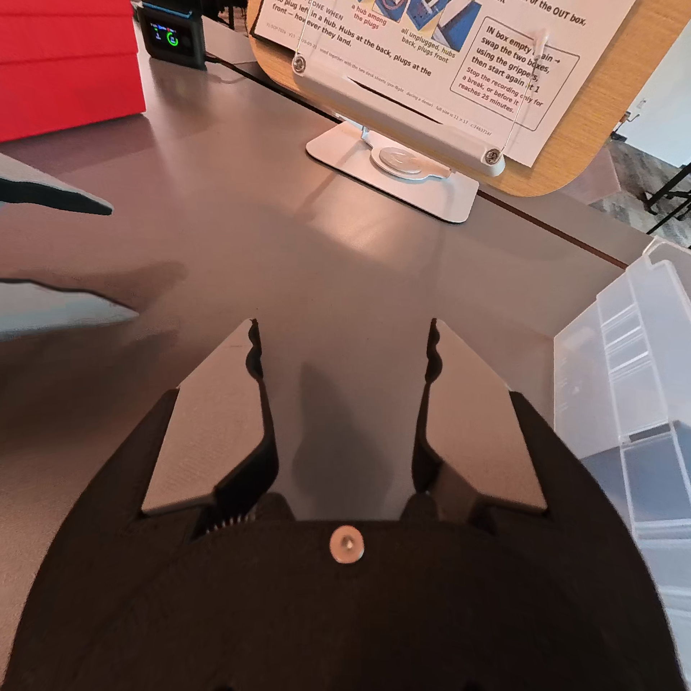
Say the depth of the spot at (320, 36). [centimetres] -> 26.0 centimetres
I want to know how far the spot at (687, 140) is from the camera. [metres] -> 4.416 metres
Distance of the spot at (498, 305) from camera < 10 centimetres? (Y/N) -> N
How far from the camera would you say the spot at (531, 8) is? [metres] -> 0.227 metres
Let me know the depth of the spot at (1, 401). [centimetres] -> 14.4 centimetres
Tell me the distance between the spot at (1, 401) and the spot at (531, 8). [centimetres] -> 43.8 centimetres
